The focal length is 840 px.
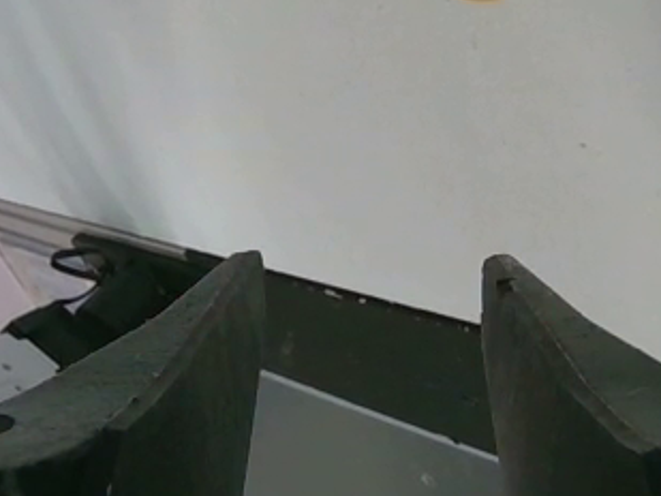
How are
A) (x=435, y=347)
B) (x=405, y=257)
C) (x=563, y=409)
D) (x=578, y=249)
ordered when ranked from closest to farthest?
(x=563, y=409)
(x=578, y=249)
(x=405, y=257)
(x=435, y=347)

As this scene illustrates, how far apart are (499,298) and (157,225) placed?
21.55 inches

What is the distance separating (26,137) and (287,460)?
0.375 m

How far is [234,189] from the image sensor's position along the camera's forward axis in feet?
1.788

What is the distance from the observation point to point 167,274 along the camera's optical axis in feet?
2.230

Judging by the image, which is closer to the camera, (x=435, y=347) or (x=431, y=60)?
(x=431, y=60)

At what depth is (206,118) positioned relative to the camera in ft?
1.672

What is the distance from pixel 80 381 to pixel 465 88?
0.983 ft

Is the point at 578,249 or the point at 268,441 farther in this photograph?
the point at 268,441

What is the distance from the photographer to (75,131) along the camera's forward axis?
62.8 centimetres

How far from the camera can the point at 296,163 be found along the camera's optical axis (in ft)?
1.587

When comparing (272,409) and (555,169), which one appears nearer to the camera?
(555,169)

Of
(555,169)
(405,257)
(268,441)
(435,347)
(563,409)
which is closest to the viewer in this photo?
(563,409)

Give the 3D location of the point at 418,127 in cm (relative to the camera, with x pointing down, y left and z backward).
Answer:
(-5.9, -4.3, -40.1)

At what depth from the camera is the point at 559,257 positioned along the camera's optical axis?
1.321ft

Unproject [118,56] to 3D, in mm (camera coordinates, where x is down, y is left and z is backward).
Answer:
(-120, 132, -522)

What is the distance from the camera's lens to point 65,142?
2.140 ft

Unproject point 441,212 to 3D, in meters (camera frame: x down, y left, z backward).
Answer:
(-0.019, -0.058, -0.434)

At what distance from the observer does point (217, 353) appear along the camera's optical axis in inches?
4.36

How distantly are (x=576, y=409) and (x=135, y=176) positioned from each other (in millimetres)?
565

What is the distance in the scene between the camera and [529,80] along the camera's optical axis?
1.119ft

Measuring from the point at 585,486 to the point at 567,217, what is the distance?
318 mm

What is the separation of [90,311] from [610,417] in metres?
0.619
